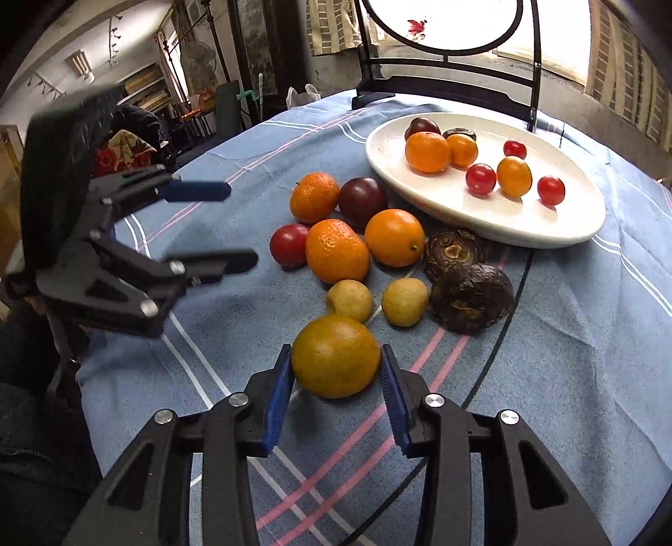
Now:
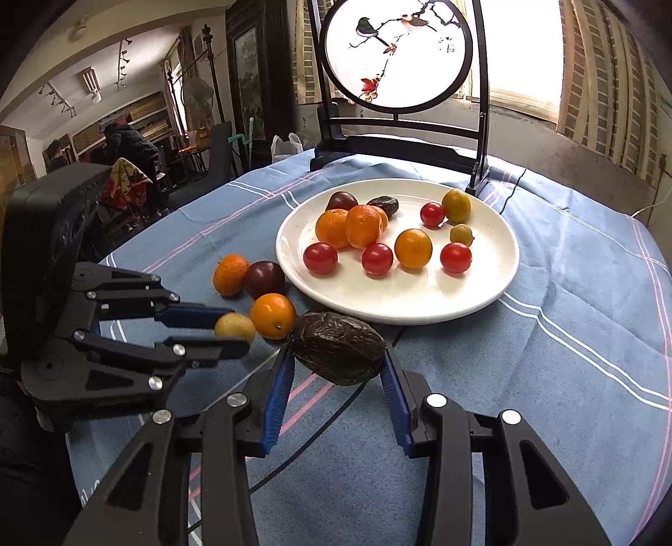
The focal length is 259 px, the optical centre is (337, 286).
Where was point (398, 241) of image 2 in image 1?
[500, 166]
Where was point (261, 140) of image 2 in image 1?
[273, 94]
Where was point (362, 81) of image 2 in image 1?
[409, 22]
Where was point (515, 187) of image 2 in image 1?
[561, 138]
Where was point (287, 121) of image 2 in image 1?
[299, 74]
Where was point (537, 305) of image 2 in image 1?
[617, 243]
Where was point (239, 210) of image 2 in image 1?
[286, 143]
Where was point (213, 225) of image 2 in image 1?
[258, 159]
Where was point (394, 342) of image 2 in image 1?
[527, 266]
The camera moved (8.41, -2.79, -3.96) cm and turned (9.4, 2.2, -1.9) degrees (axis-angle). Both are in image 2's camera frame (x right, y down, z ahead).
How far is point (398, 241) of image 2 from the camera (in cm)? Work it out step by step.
Match in image 1: (500, 166)
Lens distortion: too large to triangulate
Estimated depth ≈ 23.8 cm
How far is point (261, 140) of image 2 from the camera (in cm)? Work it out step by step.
Match in image 1: (273, 94)
Lens distortion: too large to triangulate
Estimated depth ≈ 151.5 cm
